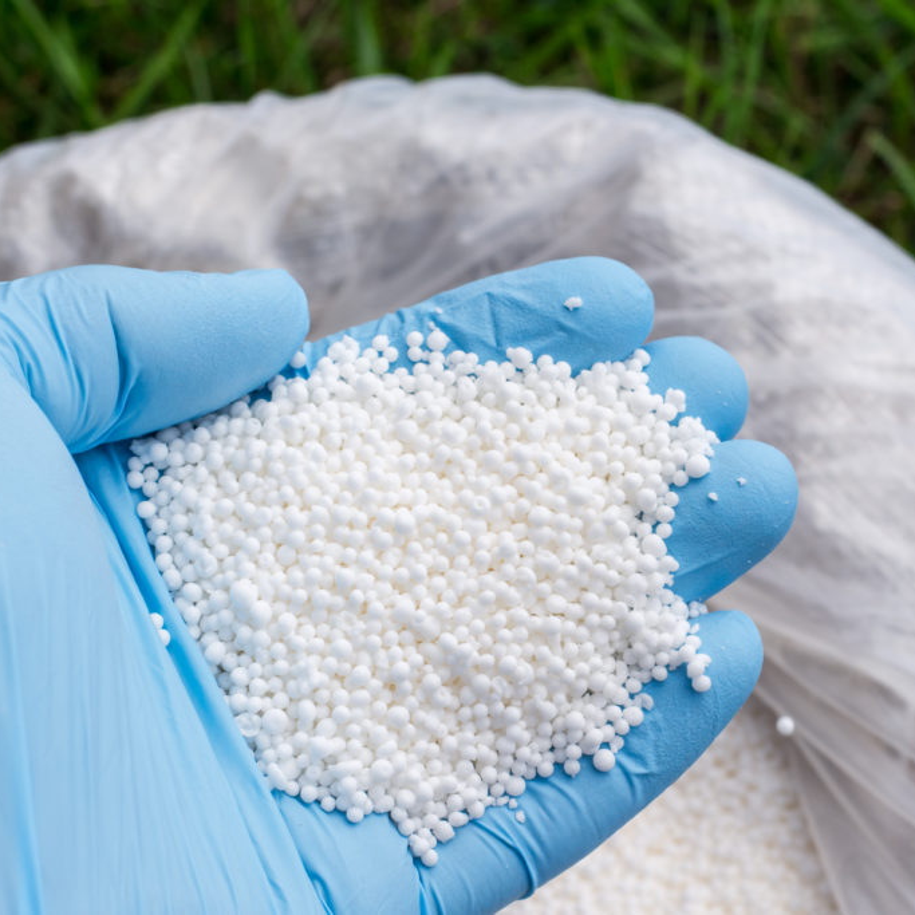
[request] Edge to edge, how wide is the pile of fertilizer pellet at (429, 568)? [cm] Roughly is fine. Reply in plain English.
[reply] I'd estimate 9 cm.
